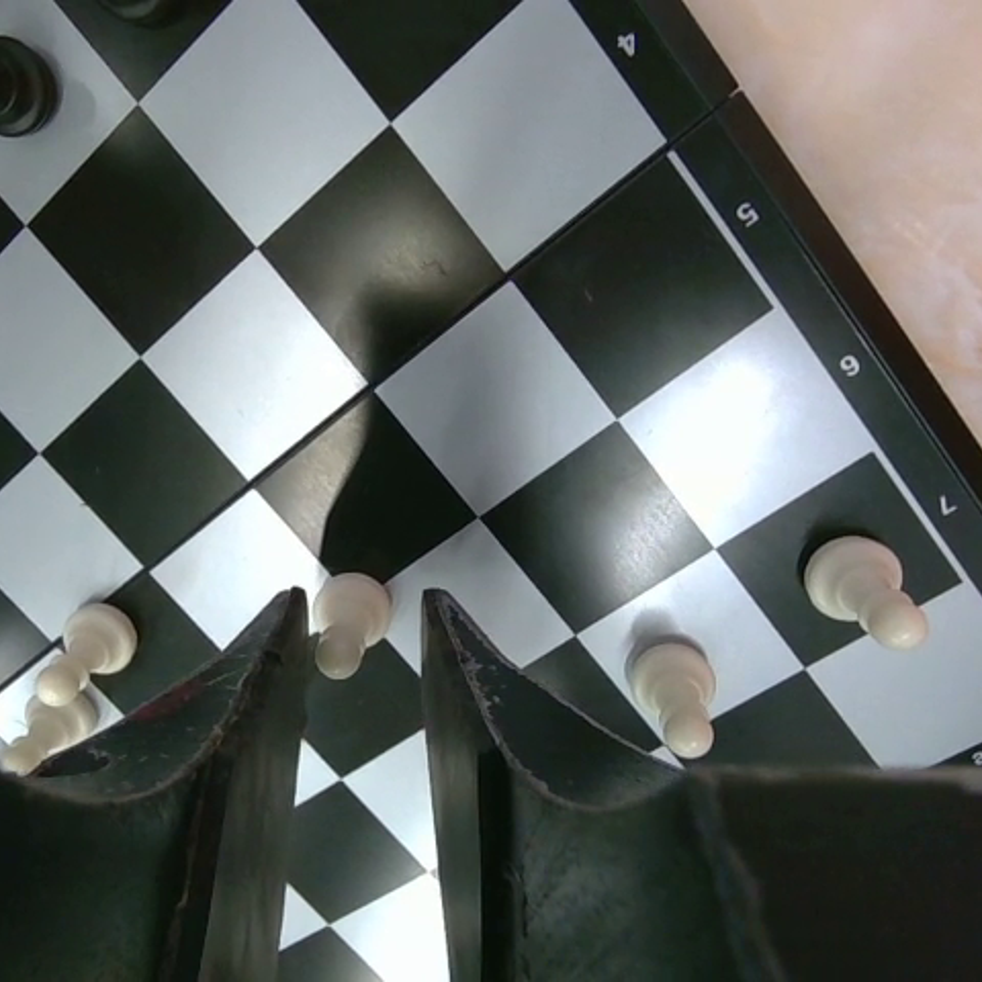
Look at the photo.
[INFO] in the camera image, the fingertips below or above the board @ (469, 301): Below.
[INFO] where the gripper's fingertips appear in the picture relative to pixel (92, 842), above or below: Above.
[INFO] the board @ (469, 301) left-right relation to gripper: Right.
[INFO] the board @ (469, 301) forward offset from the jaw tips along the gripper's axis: 1.5in.
